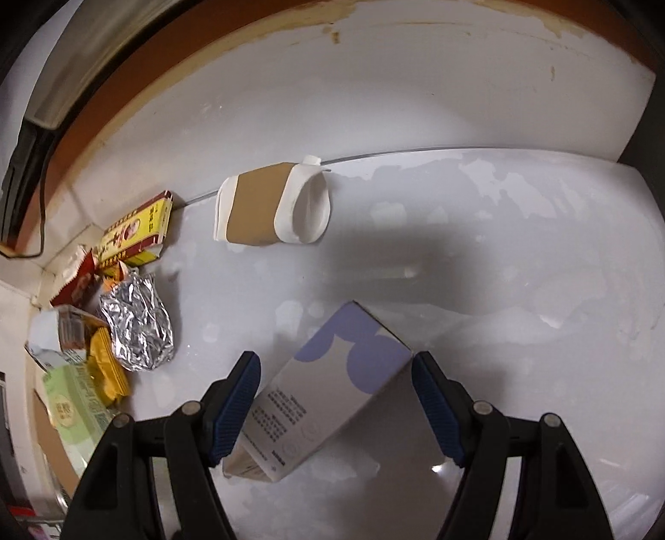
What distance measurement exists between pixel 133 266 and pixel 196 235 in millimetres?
88

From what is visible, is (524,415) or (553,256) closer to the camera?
(524,415)

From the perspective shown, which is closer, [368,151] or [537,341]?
[537,341]

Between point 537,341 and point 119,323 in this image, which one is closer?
point 537,341

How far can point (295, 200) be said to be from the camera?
13.6cm

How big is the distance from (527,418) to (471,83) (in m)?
0.20

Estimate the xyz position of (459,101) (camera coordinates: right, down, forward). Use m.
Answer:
(0.081, -0.111, 0.130)

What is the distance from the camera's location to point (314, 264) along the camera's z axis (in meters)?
0.16

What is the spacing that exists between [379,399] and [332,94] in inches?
6.96

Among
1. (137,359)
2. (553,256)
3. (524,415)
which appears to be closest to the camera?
(524,415)

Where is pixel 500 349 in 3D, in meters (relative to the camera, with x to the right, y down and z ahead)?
(0.090, 0.041, 0.115)

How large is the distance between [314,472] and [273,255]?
5.51 inches

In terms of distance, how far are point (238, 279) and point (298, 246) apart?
0.05m

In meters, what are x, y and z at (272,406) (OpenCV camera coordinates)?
(-0.026, 0.058, 0.100)

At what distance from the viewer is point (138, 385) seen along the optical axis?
0.17 meters

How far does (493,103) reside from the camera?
0.12 metres

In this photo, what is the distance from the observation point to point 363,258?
15.6 centimetres

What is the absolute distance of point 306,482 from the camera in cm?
11.4

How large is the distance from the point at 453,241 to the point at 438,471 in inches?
5.15

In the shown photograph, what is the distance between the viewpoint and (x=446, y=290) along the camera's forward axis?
0.14 meters

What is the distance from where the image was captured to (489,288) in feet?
0.42

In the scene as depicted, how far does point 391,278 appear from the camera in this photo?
0.15 meters

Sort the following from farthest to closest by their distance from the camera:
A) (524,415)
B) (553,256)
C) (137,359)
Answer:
1. (137,359)
2. (553,256)
3. (524,415)
